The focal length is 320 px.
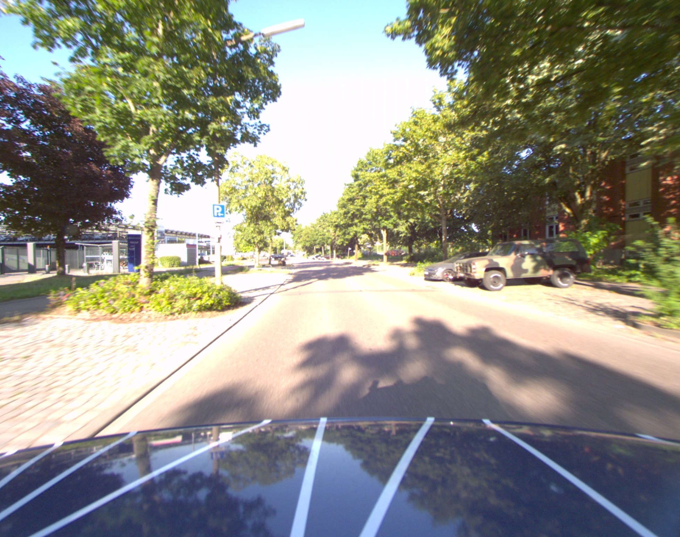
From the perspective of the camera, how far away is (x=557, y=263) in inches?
497

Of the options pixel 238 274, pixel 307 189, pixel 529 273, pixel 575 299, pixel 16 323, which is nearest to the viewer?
pixel 16 323

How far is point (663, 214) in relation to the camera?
71.1ft

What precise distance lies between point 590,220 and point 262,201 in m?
21.2

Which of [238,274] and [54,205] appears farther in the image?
[238,274]

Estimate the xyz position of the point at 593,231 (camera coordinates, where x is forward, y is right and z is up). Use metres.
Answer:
(17.49, 13.38, 2.00)

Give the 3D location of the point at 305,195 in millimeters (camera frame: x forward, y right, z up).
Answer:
(27780, -3178, 6503)

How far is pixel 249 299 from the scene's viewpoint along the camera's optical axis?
11.6 m

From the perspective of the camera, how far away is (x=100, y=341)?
5889 millimetres

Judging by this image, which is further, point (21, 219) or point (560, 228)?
point (560, 228)

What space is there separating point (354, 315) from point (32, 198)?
1968cm

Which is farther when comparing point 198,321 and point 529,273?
point 529,273

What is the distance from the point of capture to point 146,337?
6.27 meters

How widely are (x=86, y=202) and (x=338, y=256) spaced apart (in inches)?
2466

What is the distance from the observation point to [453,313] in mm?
9019

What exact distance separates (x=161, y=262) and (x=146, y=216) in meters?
33.7

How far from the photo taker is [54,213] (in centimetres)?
1495

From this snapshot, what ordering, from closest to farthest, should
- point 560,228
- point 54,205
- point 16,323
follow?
point 16,323 → point 54,205 → point 560,228

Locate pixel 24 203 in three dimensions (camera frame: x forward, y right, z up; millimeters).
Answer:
(15622, -16587, 3401)

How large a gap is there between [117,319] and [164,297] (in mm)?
1114

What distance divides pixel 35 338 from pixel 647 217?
1431 inches

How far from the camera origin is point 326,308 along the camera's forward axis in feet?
32.9

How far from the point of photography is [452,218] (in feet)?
127
